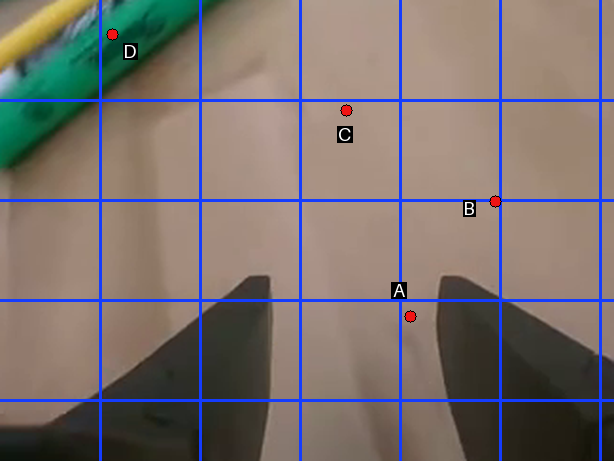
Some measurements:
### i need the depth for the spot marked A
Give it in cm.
Approx. 13.4 cm

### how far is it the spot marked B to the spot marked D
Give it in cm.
Approx. 13.3 cm

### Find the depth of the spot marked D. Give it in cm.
Approx. 19.7 cm

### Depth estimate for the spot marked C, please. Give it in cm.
Approx. 16.8 cm

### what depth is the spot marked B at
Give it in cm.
Approx. 14.0 cm

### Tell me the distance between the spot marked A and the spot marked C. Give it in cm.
Approx. 6.2 cm

